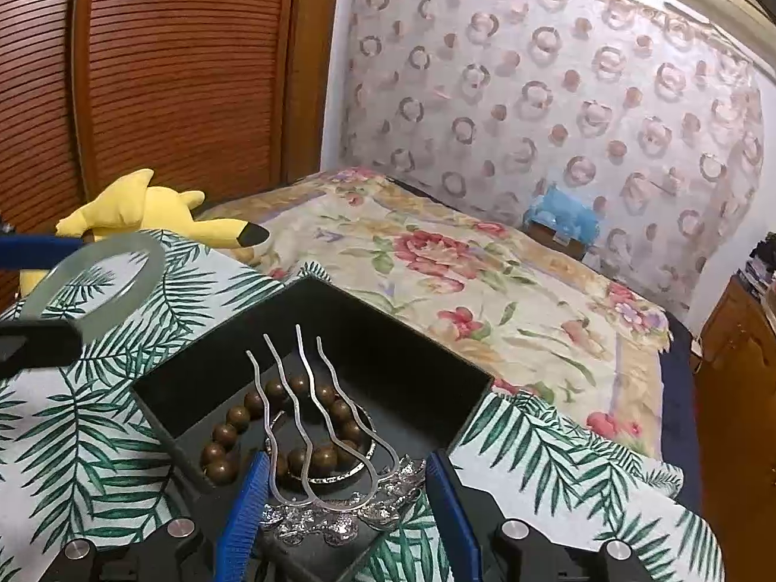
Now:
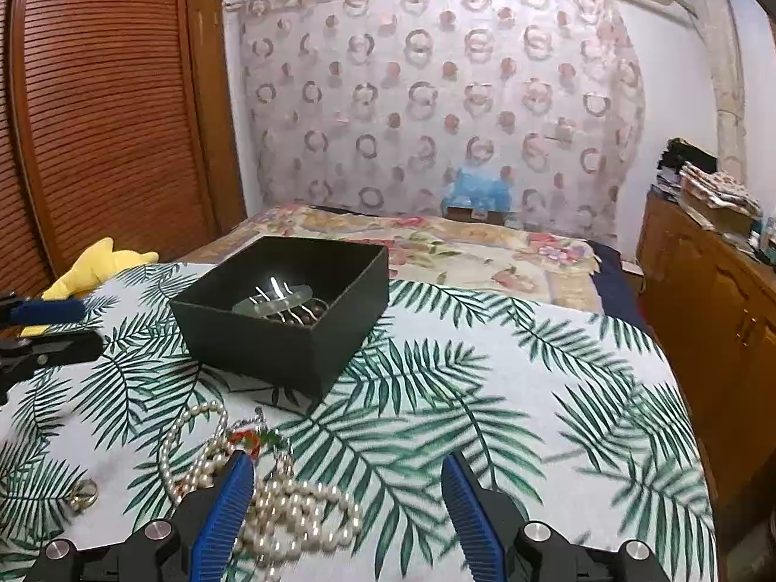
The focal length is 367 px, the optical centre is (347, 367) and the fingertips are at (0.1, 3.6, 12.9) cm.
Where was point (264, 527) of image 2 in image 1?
out of view
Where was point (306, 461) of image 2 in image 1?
out of view
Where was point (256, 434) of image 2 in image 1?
out of view
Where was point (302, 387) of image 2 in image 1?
[301, 581]
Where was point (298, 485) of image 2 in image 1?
out of view
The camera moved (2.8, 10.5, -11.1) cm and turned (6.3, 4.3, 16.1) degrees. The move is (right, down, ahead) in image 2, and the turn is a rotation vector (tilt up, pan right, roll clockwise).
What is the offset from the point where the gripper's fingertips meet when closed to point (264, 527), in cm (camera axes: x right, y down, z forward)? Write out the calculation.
Match in image 1: out of view, so can't triangulate
Estimated depth ≈ 16.7 cm
Right of the camera ≈ -4.1 cm
Down from the camera ≈ 7.9 cm
Offset = (right, down, depth) − fingertips = (-4.1, 7.9, 16.7) − (0.1, 3.6, 12.9) = (-4.2, 4.3, 3.8) cm
Is that point where the fingertips would close? no
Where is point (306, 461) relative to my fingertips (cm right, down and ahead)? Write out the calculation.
Match in image 1: out of view, so can't triangulate
Estimated depth ≈ 20.5 cm
Right of the camera ≈ -2.4 cm
Down from the camera ≈ 5.4 cm
Offset = (right, down, depth) − fingertips = (-2.4, 5.4, 20.5) − (0.1, 3.6, 12.9) = (-2.5, 1.8, 7.6) cm
Is that point where the fingertips would close? no
